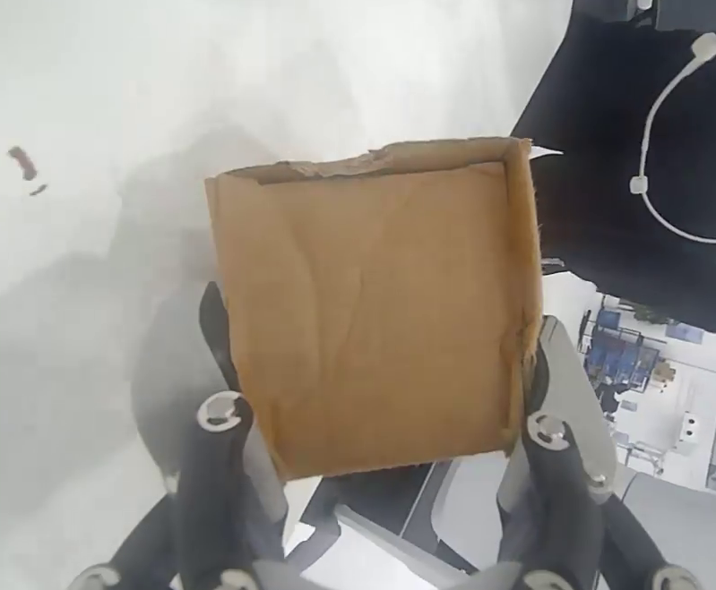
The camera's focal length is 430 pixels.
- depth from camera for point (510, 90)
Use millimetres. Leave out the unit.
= 361
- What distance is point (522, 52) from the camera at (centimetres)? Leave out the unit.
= 36.3
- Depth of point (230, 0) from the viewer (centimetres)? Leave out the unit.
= 14.4
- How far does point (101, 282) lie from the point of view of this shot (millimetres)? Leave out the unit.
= 131
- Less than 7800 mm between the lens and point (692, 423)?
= Yep
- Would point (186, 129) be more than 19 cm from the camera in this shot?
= Nope
